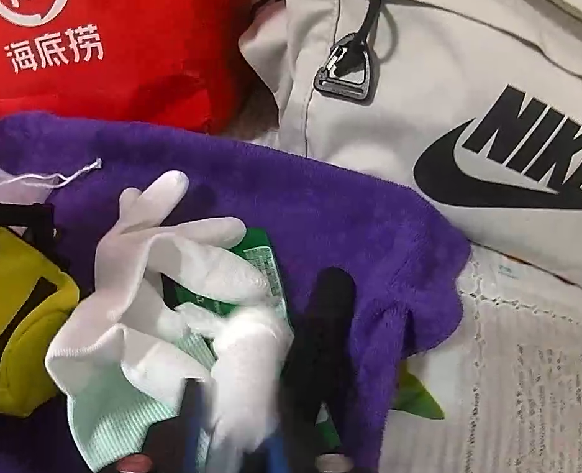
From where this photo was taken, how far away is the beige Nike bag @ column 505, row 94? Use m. 0.163
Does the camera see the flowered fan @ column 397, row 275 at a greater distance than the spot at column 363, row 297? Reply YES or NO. not found
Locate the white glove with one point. column 157, row 268
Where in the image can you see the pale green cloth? column 113, row 424
